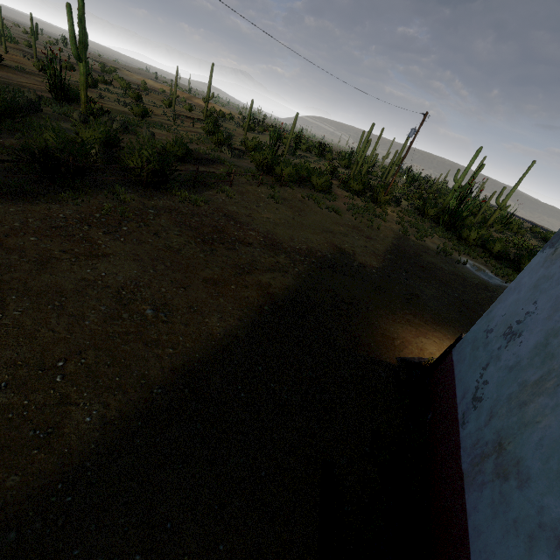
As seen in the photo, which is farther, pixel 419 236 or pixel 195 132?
pixel 195 132

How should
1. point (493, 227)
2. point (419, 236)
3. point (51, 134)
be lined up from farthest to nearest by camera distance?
point (493, 227) > point (419, 236) > point (51, 134)

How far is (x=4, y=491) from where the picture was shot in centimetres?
275

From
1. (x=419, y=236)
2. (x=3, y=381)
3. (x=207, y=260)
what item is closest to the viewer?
(x=3, y=381)

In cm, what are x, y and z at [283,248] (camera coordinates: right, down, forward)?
(14, -116, 1020)

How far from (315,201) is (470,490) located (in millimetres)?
16966

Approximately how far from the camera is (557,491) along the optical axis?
2.34 meters

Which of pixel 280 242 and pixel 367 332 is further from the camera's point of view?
pixel 280 242

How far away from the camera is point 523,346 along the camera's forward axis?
379cm

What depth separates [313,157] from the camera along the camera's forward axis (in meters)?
57.0

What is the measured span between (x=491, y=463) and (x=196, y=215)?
33.7 feet

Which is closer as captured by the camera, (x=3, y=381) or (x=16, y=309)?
(x=3, y=381)

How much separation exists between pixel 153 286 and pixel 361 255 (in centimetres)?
923

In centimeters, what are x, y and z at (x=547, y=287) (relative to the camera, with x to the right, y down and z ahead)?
(383, 11, 402)

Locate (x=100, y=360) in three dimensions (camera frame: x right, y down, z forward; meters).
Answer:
(-2.73, 1.22, 4.25)

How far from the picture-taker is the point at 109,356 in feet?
14.3

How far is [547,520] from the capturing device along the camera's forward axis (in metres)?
2.30

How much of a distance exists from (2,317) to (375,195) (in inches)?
1026

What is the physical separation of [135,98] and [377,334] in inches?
2221

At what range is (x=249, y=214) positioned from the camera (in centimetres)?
1253

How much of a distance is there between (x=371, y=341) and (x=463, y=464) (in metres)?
3.33

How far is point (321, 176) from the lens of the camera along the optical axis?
21484 millimetres

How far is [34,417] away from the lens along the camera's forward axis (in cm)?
337
